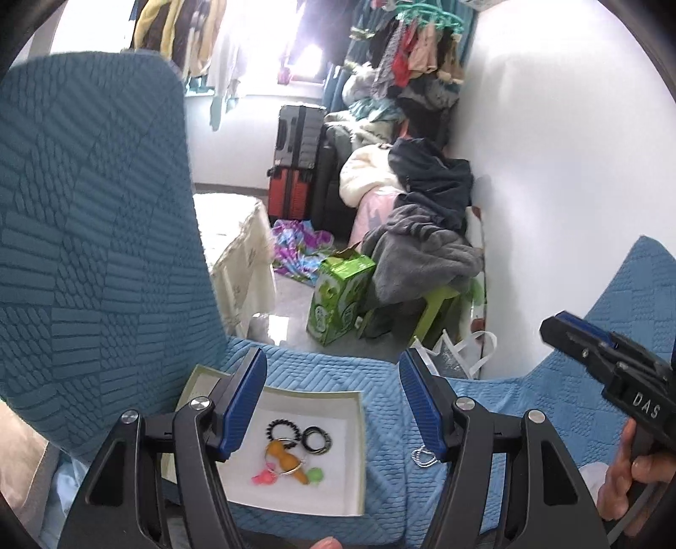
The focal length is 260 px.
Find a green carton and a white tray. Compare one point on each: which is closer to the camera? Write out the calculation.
Green carton: at (346, 273), depth ~ 86.5 cm
White tray: at (336, 412), depth ~ 38.1 cm
Compare the depths: 38.1 < 86.5
Answer: white tray
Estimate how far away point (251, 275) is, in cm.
78.3
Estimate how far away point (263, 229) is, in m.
0.79
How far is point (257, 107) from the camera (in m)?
1.69
